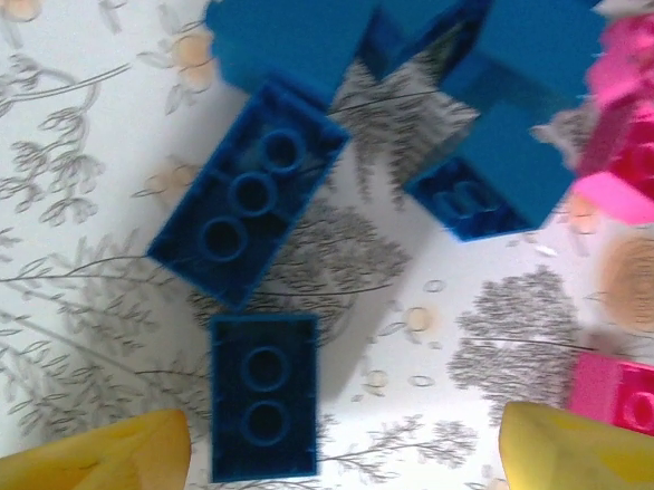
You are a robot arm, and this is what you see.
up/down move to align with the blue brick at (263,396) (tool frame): 0.8 inches down
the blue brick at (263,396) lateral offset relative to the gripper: 0.9 inches to the left
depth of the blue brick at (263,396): 5.2 inches
